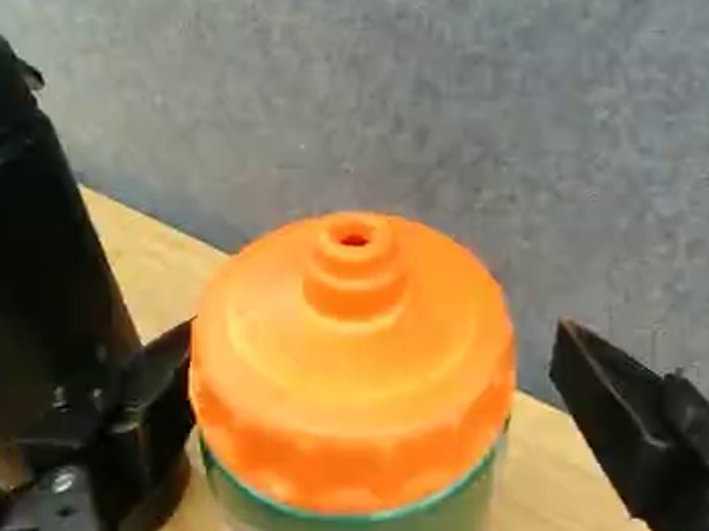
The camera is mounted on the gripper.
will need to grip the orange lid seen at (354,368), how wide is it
6.4 centimetres.
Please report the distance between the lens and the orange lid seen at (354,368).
8.8 centimetres.
